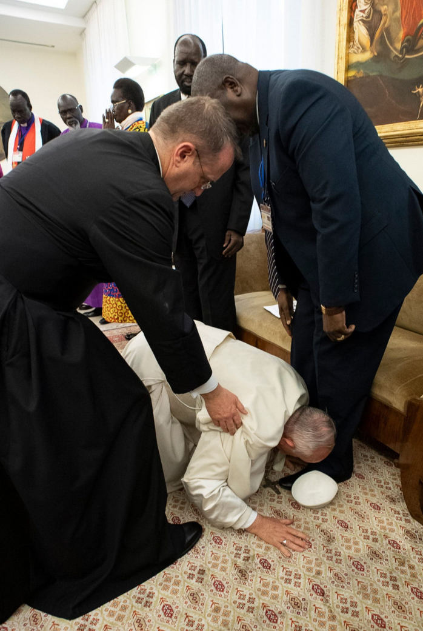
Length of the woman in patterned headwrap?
about 5.1 ft
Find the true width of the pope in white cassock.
about 1.9 ft
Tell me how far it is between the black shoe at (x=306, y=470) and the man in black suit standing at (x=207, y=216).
about 4.4 ft
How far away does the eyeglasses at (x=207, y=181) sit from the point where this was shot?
about 5.1 ft
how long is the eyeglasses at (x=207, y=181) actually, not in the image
about 0.4 ft
